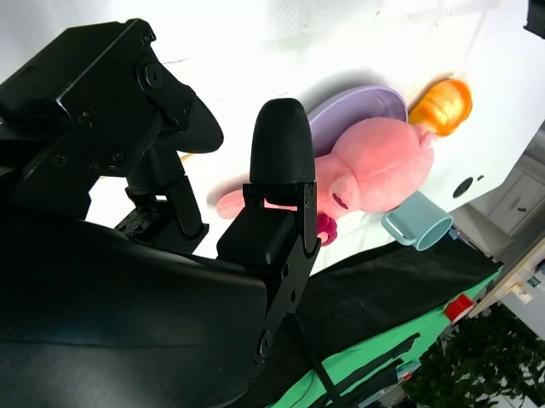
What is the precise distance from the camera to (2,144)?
0.07 metres

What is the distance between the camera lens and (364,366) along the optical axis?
0.94 m

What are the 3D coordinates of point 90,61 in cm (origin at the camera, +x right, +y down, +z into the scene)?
(-4.2, -3.3, 7.5)

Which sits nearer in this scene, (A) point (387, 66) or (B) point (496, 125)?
(A) point (387, 66)

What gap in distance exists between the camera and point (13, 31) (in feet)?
0.65

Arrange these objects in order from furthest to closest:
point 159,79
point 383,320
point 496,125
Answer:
point 383,320 → point 496,125 → point 159,79

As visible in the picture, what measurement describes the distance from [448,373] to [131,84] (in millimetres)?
3153

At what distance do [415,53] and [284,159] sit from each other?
33.0 centimetres

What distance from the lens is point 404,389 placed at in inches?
103.93

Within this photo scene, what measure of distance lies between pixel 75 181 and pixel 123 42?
3.7cm

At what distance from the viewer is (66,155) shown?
0.07 m

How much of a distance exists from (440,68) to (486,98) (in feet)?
0.52

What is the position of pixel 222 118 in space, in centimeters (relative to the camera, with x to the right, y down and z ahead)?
(-4.9, -8.2, 31.5)

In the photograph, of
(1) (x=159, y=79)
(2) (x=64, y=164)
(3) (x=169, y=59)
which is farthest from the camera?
(3) (x=169, y=59)

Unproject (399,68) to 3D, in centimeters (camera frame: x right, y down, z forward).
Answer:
(14.3, -15.8, 38.1)

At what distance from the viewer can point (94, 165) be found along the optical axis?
0.249 ft

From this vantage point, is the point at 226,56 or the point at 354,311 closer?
the point at 226,56

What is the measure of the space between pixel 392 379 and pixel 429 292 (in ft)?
1.62

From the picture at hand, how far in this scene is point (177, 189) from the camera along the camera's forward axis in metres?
0.12

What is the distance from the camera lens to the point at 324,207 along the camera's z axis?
0.34 m

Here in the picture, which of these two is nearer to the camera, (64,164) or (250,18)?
(64,164)

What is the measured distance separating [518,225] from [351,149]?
163.5 centimetres

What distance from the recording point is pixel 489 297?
5.310ft
